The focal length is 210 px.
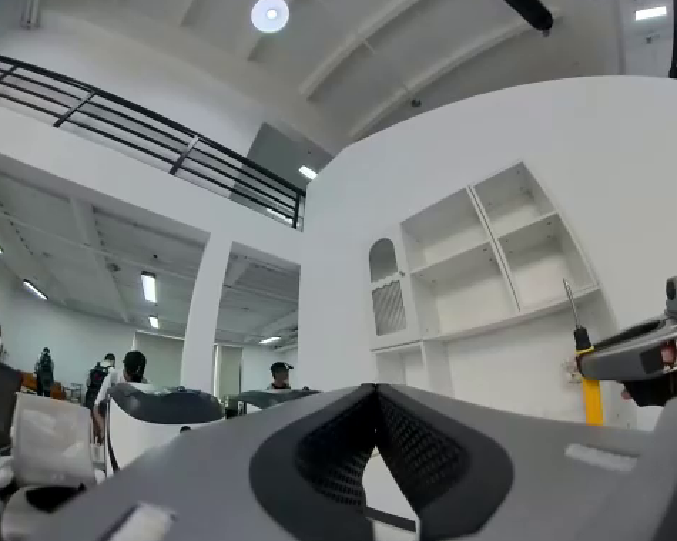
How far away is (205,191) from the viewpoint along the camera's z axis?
185.1cm

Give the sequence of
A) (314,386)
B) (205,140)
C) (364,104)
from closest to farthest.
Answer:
(314,386) < (205,140) < (364,104)

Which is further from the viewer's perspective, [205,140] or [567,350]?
[205,140]

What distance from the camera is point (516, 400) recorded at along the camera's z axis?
1.983 ft

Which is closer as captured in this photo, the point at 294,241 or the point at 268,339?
the point at 294,241

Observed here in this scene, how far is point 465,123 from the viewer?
3.979ft

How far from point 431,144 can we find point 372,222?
0.753 meters

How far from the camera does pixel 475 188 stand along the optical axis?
83.2 centimetres

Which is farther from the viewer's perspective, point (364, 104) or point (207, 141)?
point (364, 104)

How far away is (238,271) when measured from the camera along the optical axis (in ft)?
8.292

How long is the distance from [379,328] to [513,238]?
71.1 cm

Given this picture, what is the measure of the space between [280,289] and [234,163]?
1.898m

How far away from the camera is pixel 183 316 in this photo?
4.130 meters

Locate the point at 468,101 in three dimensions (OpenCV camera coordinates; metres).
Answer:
(0.943, -1.343, 1.250)

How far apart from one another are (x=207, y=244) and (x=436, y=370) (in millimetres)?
1910

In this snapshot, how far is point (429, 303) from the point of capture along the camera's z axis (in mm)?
977

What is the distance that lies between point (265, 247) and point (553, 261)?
2.202 meters

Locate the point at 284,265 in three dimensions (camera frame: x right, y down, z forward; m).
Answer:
(-0.583, -0.056, 2.320)

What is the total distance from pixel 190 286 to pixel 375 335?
3274 mm

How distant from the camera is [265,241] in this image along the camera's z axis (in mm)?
2147

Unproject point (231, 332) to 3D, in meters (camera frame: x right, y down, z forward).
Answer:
(-2.779, 1.548, 5.235)

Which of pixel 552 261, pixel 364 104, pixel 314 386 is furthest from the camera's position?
pixel 364 104

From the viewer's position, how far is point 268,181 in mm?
2746
